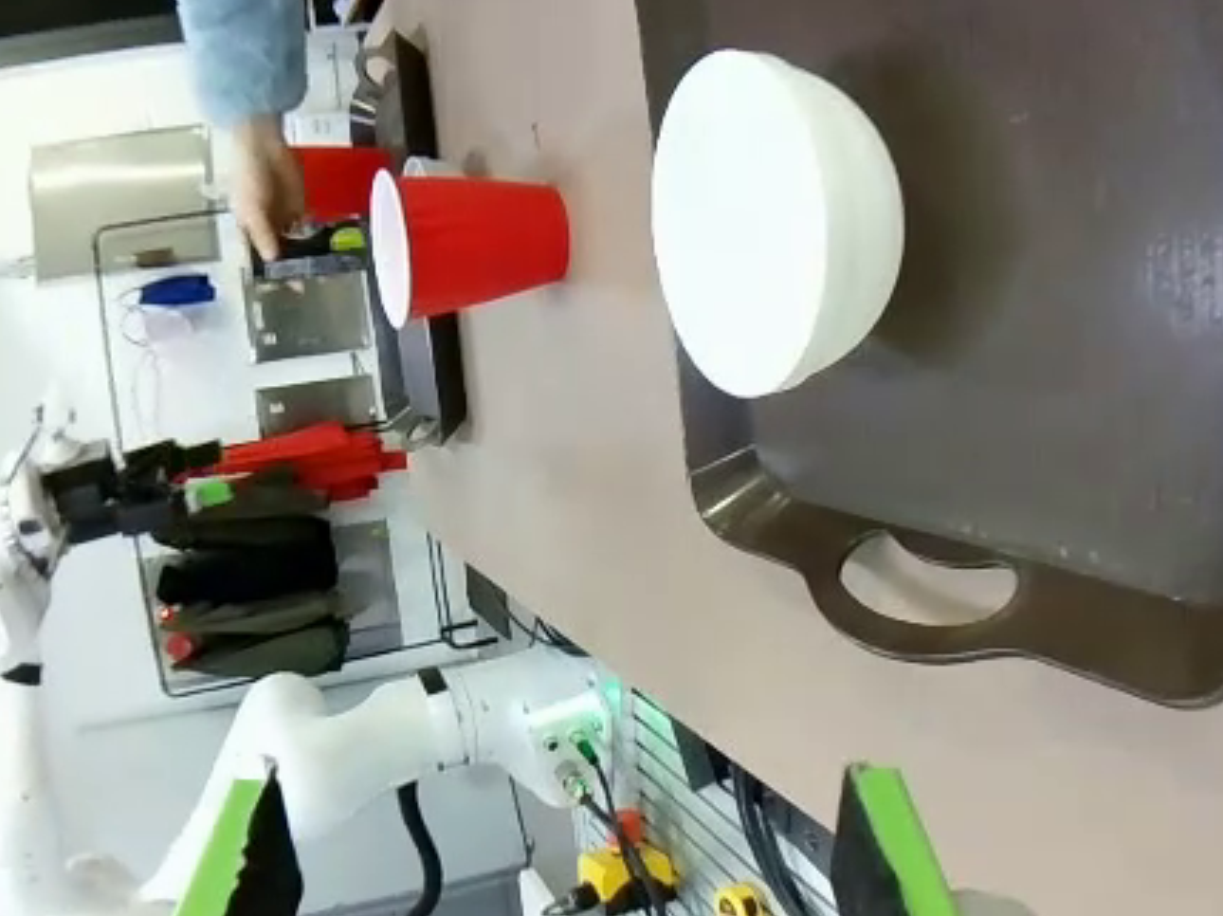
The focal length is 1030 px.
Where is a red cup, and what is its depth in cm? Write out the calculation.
Location: (459, 243)
Endpoints: (469, 180), (469, 305)
Span in the image = 305 - 180 = 125 px
Actual span: about 7.5 cm
Distance from the camera = focal length * actual span / span in the image = 1030 * 7.5 / 125 = 61.8 cm
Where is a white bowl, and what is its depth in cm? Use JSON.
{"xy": [775, 177], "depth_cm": 29.7}
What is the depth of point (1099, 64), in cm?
22.5
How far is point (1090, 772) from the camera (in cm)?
27.8
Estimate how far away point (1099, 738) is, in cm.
27.3
